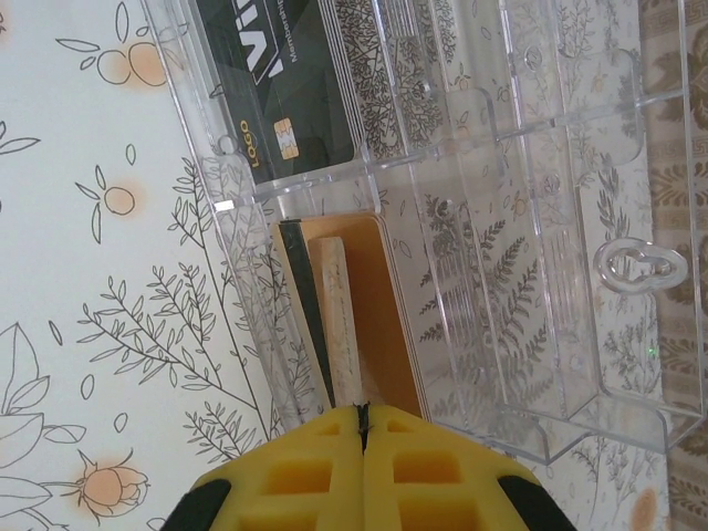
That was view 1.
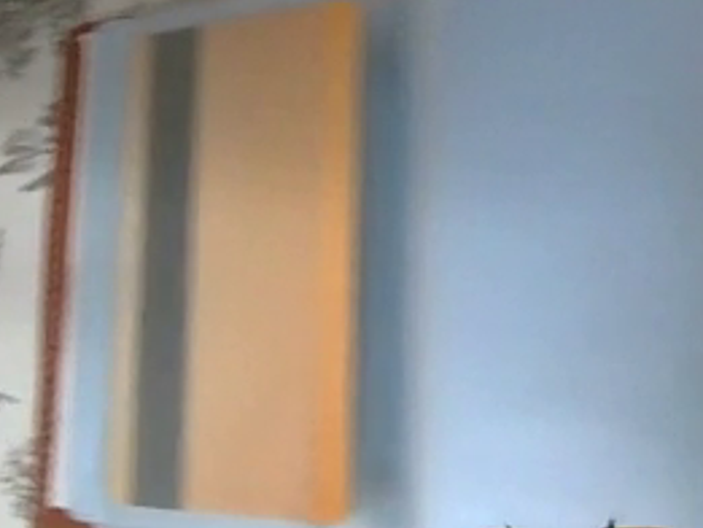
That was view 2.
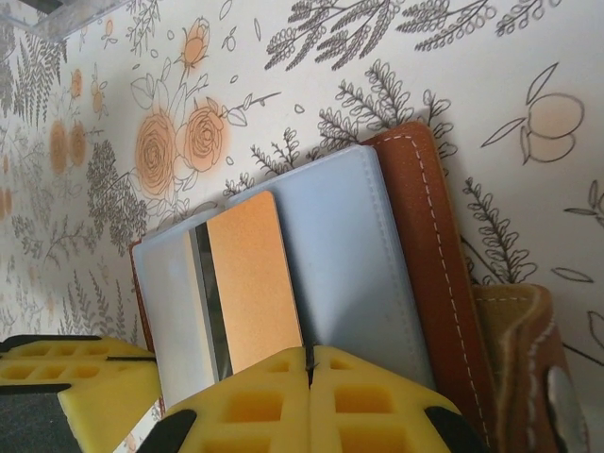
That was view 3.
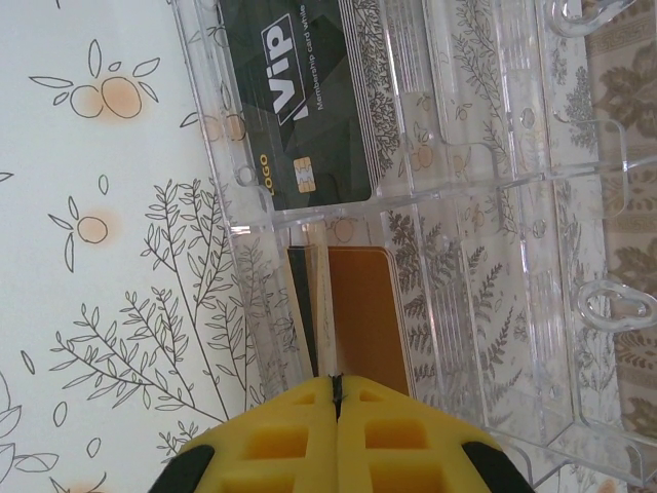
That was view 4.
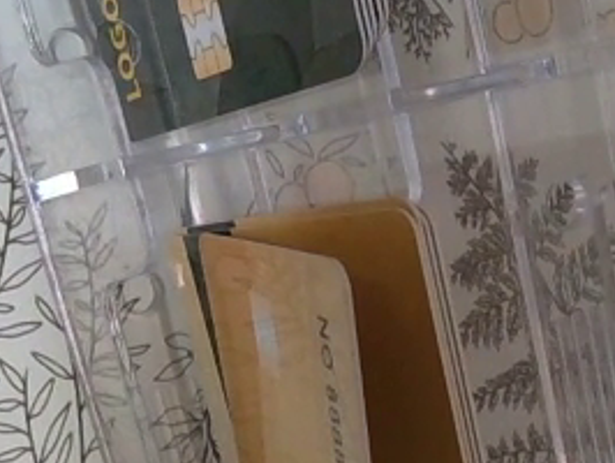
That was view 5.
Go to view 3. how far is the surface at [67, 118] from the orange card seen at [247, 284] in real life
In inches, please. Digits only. 8.9
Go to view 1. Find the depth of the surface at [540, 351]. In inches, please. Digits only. 9.7
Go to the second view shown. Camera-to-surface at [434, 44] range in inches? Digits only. 6.6
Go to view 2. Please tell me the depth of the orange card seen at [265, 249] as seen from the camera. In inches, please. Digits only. 7.2
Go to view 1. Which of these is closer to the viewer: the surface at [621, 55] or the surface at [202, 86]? surface at [202, 86]
